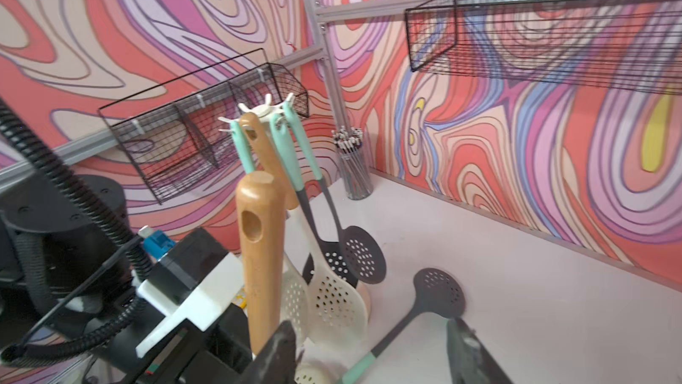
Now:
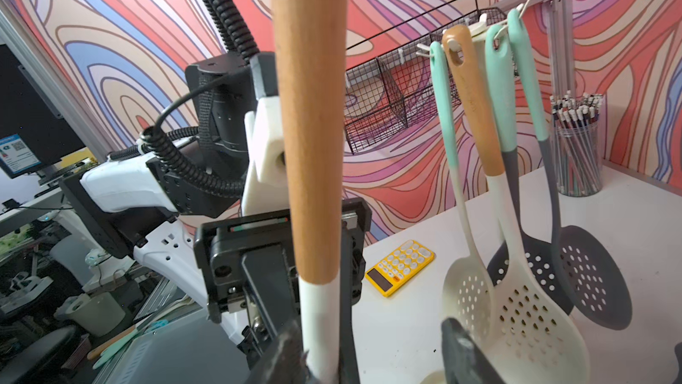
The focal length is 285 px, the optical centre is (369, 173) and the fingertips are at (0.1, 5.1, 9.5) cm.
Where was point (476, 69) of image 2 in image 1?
[267, 142]
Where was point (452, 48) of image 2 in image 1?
[247, 129]
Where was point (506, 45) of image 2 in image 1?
[284, 126]
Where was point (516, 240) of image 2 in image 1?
[315, 248]
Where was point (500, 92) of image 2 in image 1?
[286, 156]
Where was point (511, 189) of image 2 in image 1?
[306, 214]
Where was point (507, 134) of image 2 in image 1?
[296, 180]
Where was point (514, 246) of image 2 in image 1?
[314, 252]
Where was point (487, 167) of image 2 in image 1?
[287, 204]
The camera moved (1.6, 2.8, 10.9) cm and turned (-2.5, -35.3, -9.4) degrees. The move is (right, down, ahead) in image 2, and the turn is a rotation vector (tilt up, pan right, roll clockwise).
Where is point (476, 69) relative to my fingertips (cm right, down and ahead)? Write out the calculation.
Match in image 1: (267, 142)
Lens distortion: small
Corrected for the turn = (267, 142) rotated by (2.5, 35.3, 9.4) degrees = (455, 128)
Shift in y = 128 - 69 = 59 px
Pixels from centre = 128 - 173 = -45 px
Depth = (focal length × move down - pixels from centre × move ahead) / shift = (285 × 2.8 - (-45) × 10.9) / 59 = (798 - (-490.5)) / 59 = 1288.5 / 59 = 21.8 cm
Right of the camera ≈ 8.3 cm
Down from the camera ≈ -7.4 cm
Offset = (right, down, depth) - fingertips = (8.3, -7.4, 21.8) - (0.1, 5.1, 9.5) = (8.2, -12.5, 12.3) cm
Would the fingertips close on that exact spot? no
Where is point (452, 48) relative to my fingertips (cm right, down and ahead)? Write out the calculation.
Match in image 1: (247, 129)
Lens distortion: small
Corrected for the turn = (247, 129) rotated by (2.5, 35.3, 9.4) degrees = (439, 114)
Shift in y = 114 - 48 = 66 px
Pixels from centre = 114 - 173 = -59 px
Depth = (focal length × move down - pixels from centre × move ahead) / shift = (285 × 2.8 - (-59) × 10.9) / 66 = (798 - (-643.1)) / 66 = 1441.1 / 66 = 21.8 cm
Right of the camera ≈ 6.4 cm
Down from the camera ≈ -8.9 cm
Offset = (right, down, depth) - fingertips = (6.4, -8.9, 21.8) - (0.1, 5.1, 9.5) = (6.3, -14.0, 12.3) cm
Would the fingertips close on that exact spot? no
